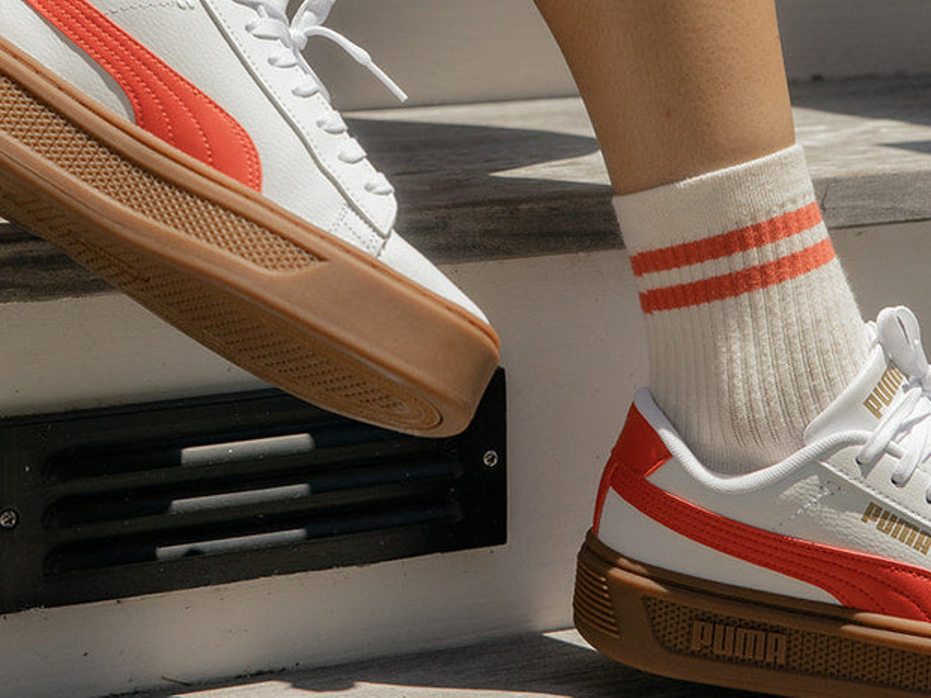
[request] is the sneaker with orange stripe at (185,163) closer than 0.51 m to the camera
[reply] No
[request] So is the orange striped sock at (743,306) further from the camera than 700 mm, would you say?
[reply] Yes
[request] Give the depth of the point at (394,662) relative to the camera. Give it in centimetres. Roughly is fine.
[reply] Depth: 123 cm.
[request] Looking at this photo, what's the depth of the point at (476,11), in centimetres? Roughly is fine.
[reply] Around 148 cm.
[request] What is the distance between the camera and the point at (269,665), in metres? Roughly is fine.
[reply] Looks like 1.22 m.
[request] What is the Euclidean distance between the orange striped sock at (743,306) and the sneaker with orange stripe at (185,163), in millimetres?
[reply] Looks like 219 mm.
